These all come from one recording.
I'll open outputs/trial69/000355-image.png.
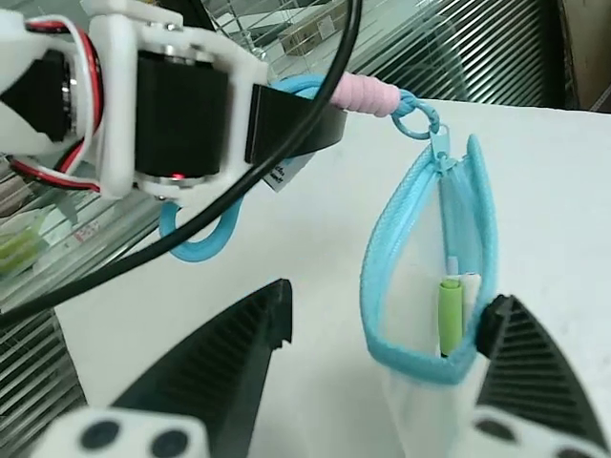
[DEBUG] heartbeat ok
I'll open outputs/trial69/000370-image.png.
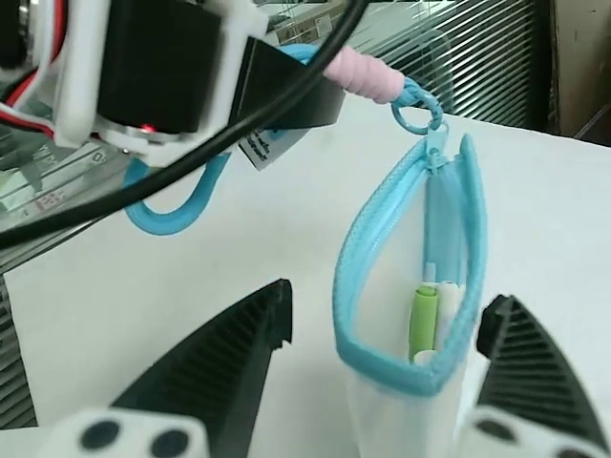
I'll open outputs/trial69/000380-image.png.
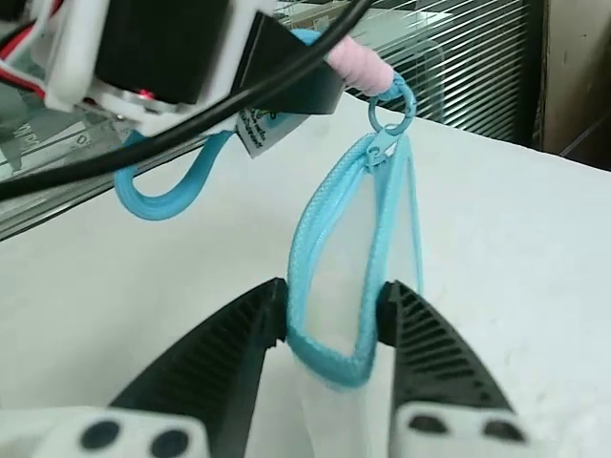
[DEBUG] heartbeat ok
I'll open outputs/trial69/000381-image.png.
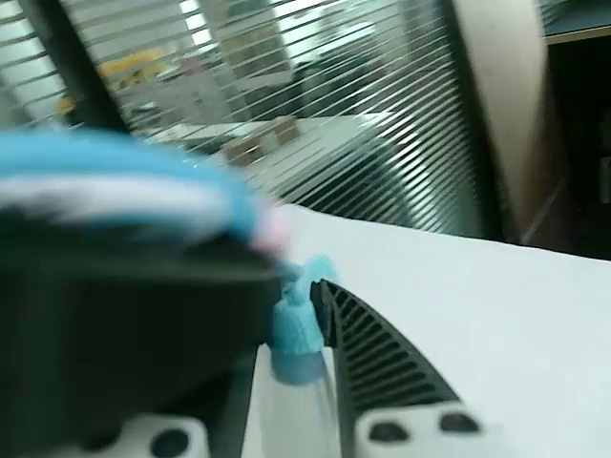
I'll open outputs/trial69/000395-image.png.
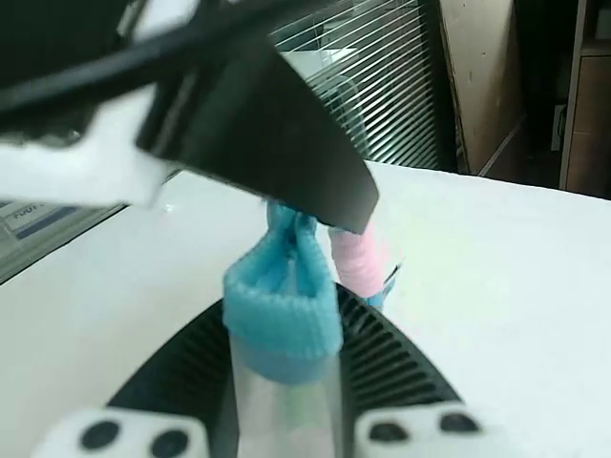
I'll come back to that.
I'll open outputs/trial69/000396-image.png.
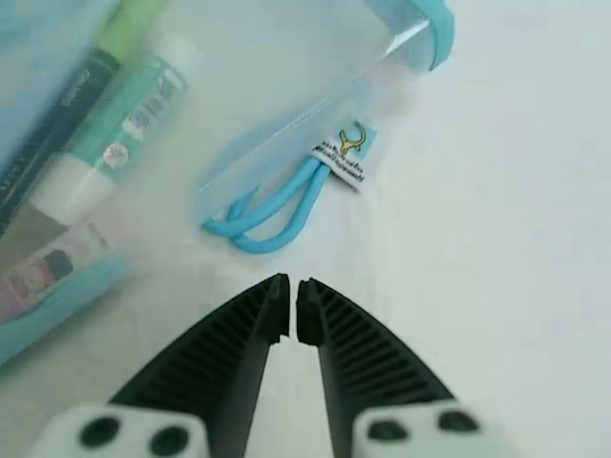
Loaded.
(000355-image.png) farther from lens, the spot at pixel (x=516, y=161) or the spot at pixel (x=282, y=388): spot at pixel (x=516, y=161)
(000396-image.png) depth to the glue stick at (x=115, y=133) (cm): 17
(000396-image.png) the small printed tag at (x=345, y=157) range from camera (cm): 18
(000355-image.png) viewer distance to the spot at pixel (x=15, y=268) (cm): 72
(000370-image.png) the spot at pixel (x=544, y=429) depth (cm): 7
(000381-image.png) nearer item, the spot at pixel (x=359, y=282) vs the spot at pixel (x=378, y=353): spot at pixel (x=378, y=353)
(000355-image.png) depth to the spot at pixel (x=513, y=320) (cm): 11
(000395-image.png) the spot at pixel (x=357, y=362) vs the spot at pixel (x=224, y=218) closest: spot at pixel (x=357, y=362)
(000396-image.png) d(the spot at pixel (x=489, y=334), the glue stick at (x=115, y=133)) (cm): 17
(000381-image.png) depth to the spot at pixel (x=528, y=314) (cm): 29
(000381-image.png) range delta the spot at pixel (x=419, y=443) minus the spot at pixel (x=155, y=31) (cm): -58
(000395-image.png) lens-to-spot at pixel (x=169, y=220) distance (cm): 38
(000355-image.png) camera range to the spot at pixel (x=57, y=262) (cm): 73
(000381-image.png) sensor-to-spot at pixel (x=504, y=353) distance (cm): 27
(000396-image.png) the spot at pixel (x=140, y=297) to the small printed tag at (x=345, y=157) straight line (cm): 10
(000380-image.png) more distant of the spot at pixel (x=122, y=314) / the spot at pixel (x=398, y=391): spot at pixel (x=122, y=314)
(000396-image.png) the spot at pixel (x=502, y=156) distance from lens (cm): 19
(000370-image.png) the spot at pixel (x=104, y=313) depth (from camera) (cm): 47
